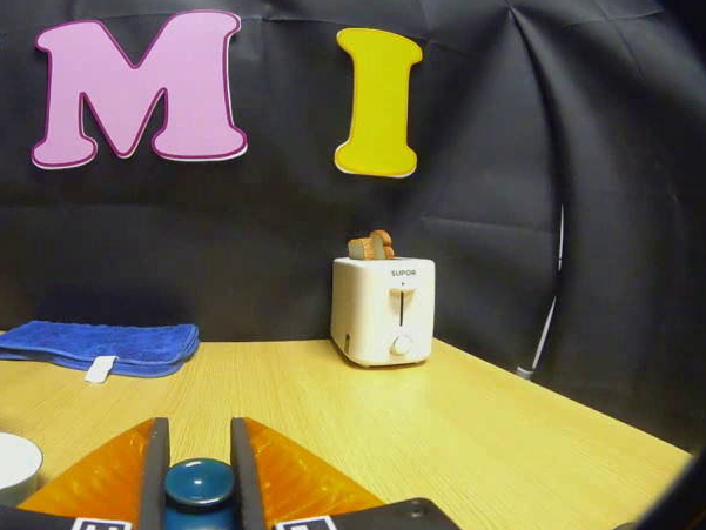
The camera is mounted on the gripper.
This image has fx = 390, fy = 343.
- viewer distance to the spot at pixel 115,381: 409 mm
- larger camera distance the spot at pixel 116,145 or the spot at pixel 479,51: the spot at pixel 479,51
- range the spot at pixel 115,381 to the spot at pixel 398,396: 374 mm
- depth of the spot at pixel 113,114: 509 mm
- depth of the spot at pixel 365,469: 278 mm
